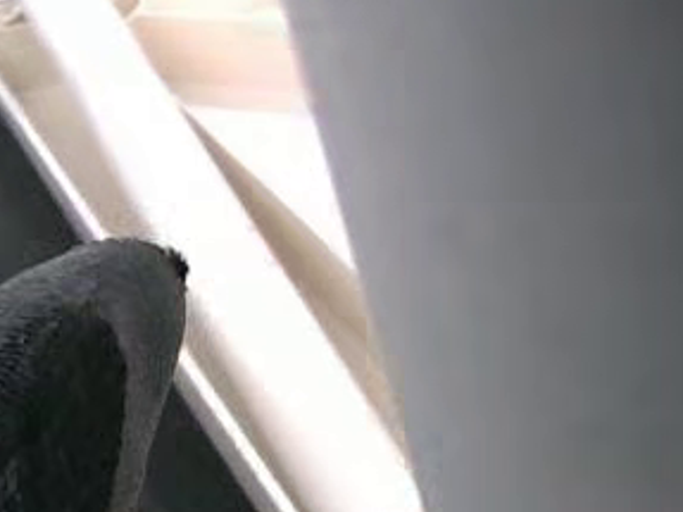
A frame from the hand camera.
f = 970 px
**Question:** Compute the depth difference, the surface at (17, 320) minus the surface at (610, 201). In inches, please.
**Answer:** Approximately 1.3 inches.

**Question:** What distance separates the surface at (105, 415) from the camera, in inches?
**Answer:** Approximately 3.1 inches.

**Question:** camera to the surface at (581, 29) distance pls
In inches, please.
**Answer:** Approximately 1.6 inches.

**Question:** As seen in the photo, which lies farther from the camera: the surface at (146, 382) or the surface at (574, 136)?
**Answer:** The surface at (146, 382).

**Question:** Please estimate how far the surface at (581, 29) lies from the surface at (574, 136). In inches, please.
**Answer:** Approximately 0.2 inches.

**Question:** The surface at (565, 41) is how far from the camera, in inches?
**Answer:** Approximately 1.6 inches.

